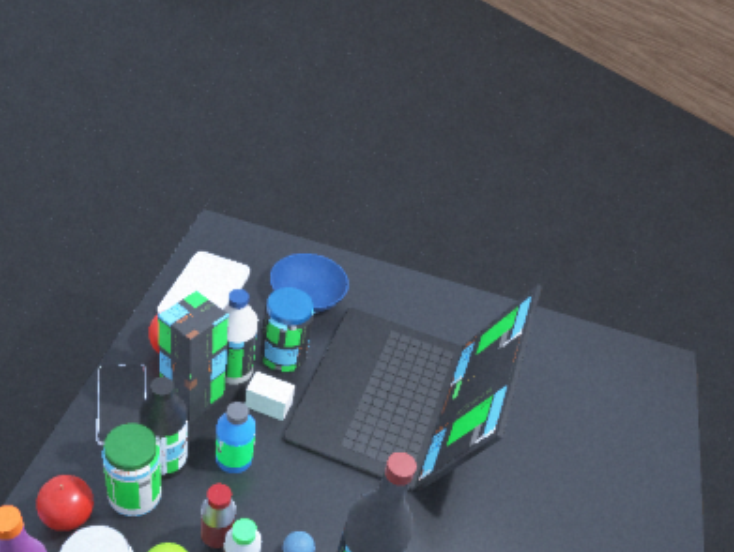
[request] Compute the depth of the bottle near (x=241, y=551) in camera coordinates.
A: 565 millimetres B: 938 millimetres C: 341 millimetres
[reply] B
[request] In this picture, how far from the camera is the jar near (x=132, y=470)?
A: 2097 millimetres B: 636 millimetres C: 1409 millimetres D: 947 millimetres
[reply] D
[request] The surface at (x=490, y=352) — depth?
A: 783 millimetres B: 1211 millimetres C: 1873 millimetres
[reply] B
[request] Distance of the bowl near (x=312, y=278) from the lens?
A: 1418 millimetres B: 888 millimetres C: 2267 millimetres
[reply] A
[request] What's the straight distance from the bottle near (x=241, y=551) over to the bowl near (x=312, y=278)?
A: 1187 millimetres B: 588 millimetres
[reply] B
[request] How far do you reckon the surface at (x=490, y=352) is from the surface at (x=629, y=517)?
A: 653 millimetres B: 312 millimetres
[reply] B
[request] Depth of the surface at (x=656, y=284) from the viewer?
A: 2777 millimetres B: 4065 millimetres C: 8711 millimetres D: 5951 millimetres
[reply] A
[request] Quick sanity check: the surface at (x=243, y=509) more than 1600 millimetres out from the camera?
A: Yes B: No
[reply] B
